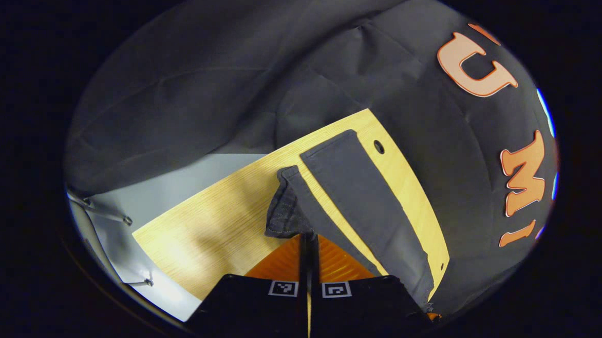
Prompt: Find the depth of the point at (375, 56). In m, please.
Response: Around 0.448 m

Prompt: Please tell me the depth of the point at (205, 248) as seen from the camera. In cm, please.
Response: Around 19.0 cm

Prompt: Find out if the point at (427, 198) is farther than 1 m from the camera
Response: No

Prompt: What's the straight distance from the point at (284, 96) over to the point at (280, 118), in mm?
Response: Around 170 mm

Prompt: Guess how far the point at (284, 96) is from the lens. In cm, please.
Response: Around 74.4 cm

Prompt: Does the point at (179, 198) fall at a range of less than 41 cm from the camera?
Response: No

